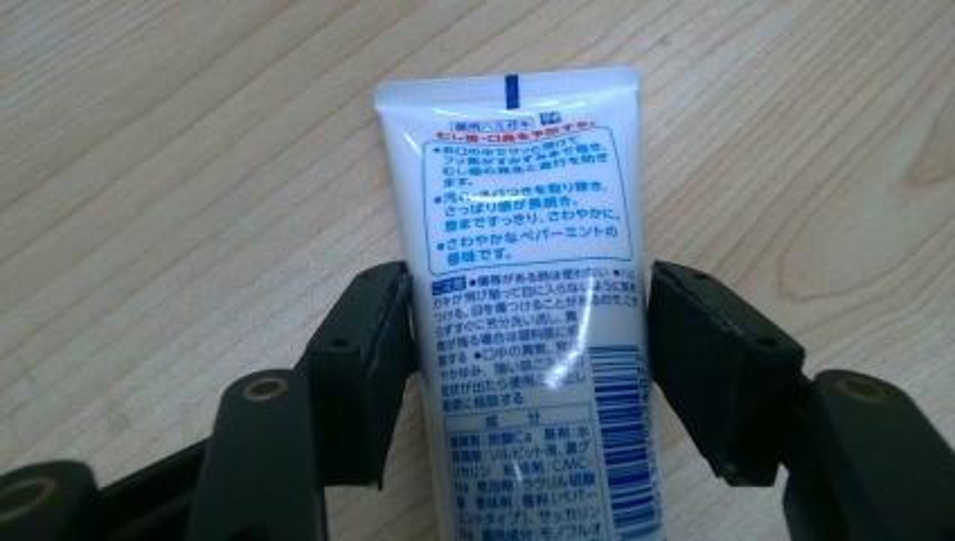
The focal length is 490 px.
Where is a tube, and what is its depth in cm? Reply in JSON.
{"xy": [523, 314], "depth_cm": 8.4}
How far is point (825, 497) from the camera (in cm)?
6.0
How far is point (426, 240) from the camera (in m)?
0.090
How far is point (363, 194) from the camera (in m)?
0.120
